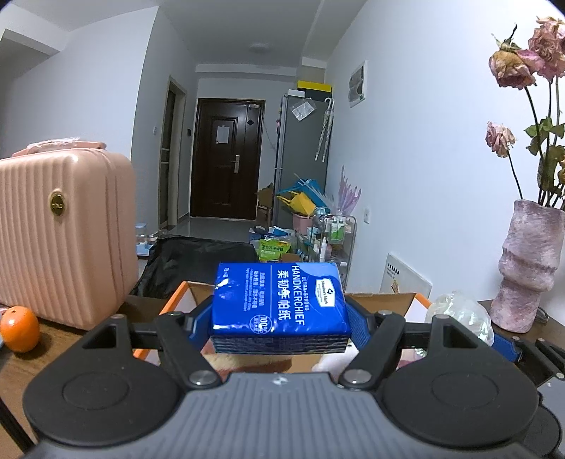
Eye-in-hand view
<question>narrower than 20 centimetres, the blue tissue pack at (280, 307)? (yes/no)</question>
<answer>Yes.</answer>
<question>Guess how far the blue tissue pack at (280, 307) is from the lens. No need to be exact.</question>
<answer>13 centimetres.</answer>
